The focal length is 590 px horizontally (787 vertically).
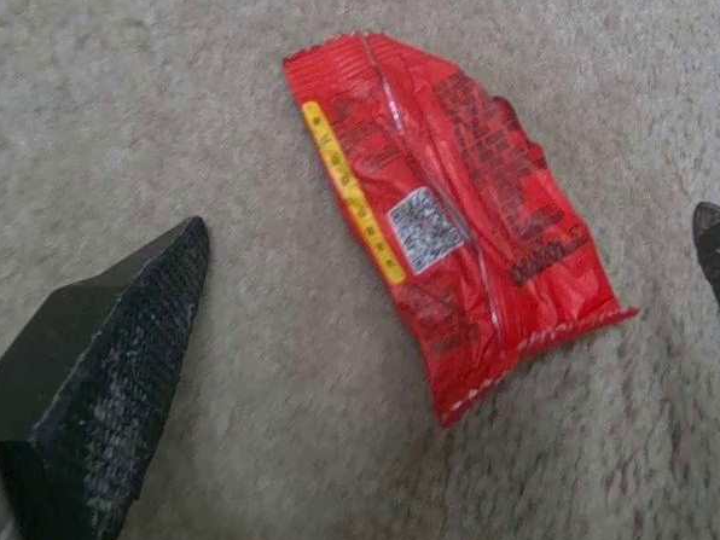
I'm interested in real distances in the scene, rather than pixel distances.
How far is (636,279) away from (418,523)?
76 mm

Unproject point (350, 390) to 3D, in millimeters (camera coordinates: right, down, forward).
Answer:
(-2, 20, 134)

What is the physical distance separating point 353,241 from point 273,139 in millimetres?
27

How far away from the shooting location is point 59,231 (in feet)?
0.427

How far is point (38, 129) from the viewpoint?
0.134 m

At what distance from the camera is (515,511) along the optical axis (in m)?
0.134

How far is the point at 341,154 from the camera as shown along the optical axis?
0.456ft

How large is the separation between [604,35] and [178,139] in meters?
0.127

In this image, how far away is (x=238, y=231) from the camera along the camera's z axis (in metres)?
0.138

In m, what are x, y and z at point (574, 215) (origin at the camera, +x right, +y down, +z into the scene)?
(0.055, -0.010, 0.146)

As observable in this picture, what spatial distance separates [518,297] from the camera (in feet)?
0.444

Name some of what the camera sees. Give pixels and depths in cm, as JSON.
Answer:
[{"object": "flat red wrapper", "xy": [451, 222], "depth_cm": 13.7}]

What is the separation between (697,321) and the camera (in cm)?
15.0

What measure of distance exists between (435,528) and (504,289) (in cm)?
4.3

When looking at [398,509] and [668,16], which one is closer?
[398,509]

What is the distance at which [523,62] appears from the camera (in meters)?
0.164
